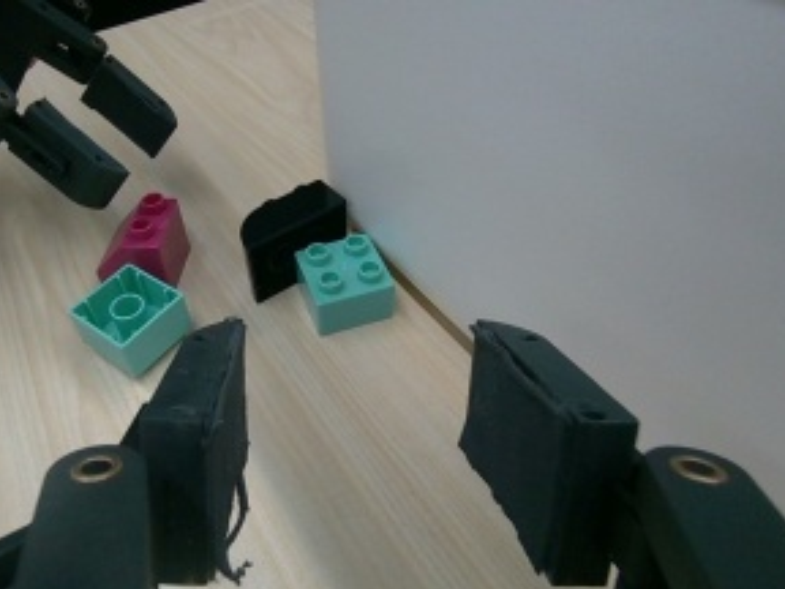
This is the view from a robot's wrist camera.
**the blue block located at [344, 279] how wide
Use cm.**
3.2 centimeters

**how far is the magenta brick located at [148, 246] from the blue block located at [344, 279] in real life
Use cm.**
7.9 centimeters

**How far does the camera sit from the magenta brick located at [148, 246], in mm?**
234 millimeters

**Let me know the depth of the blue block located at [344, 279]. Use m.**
0.229 meters

